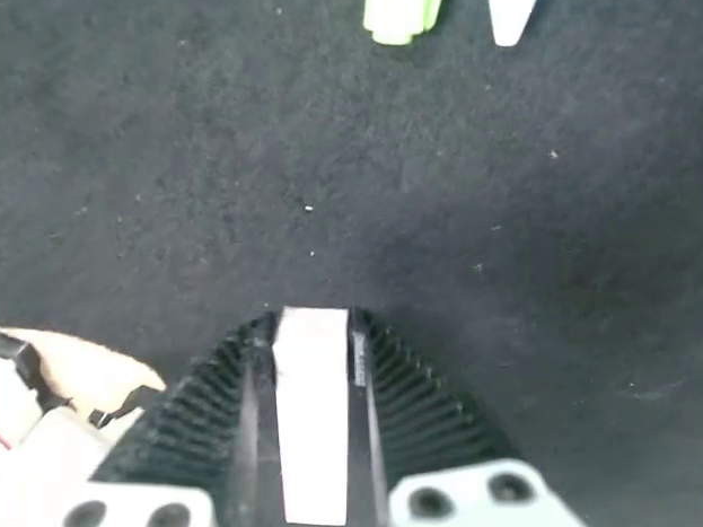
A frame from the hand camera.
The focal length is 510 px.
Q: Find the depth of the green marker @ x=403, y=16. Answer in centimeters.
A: 10.0 cm
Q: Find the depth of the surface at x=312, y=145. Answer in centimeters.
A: 12.7 cm
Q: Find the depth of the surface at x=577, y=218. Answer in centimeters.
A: 12.3 cm
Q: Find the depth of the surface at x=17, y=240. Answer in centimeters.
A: 15.9 cm
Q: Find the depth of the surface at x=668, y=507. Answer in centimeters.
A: 16.3 cm
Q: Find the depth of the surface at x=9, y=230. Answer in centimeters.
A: 15.7 cm
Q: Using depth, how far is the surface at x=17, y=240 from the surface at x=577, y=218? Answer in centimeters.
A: 16.2 cm
